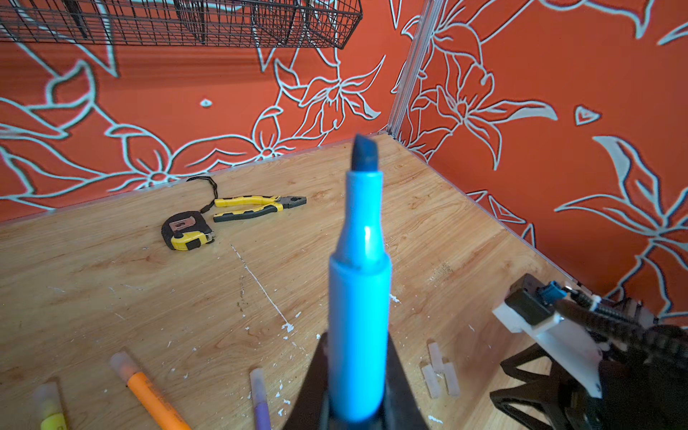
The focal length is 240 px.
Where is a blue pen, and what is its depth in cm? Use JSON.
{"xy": [359, 297], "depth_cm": 5.6}
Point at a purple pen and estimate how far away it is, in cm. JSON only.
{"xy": [260, 405], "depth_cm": 28.3}
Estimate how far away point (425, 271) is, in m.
0.467
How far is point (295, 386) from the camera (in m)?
0.307
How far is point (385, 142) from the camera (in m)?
0.778
